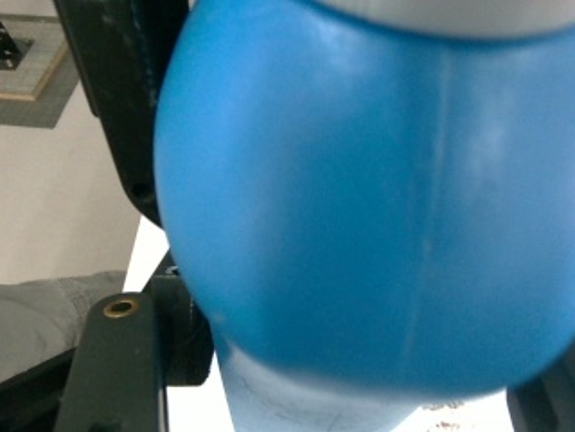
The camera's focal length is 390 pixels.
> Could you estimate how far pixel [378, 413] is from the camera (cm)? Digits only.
6.9
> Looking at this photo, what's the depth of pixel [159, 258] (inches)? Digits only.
12.5
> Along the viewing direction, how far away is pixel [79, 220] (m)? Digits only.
1.104
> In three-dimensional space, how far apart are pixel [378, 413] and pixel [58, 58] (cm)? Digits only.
178.6
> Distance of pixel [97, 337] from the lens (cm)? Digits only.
6.6
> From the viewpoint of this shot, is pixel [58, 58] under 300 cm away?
yes
